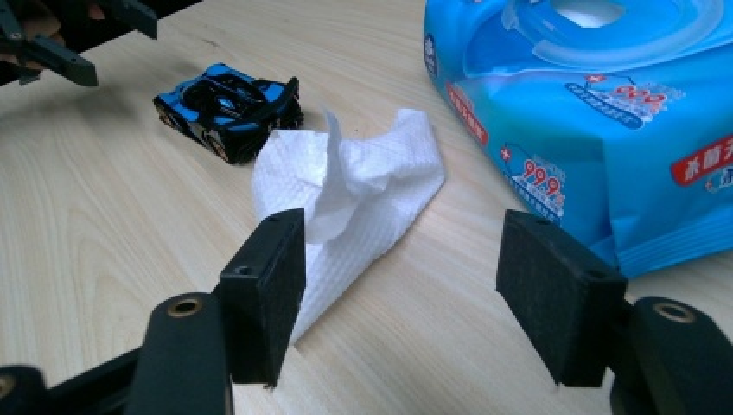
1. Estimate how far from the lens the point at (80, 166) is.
Estimated at 29.6 centimeters.
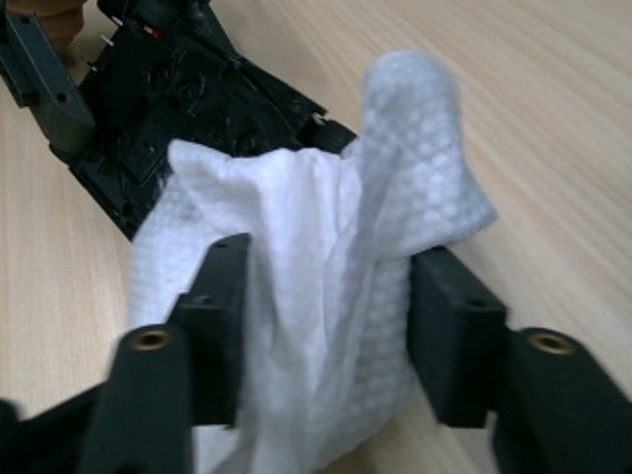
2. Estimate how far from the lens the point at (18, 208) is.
Estimated at 17.1 centimeters.
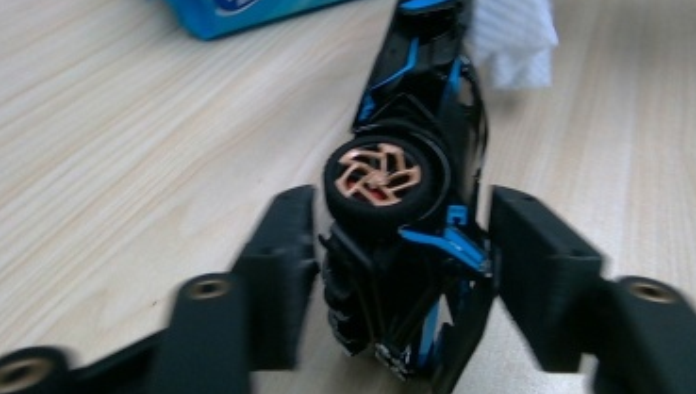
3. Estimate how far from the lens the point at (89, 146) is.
Estimated at 17.6 centimeters.
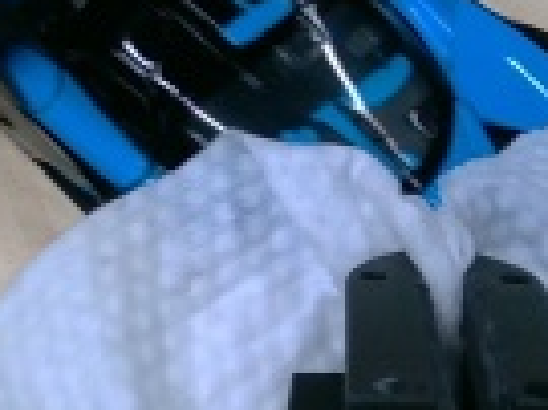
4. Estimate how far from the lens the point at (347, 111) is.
Estimated at 13.2 centimeters.
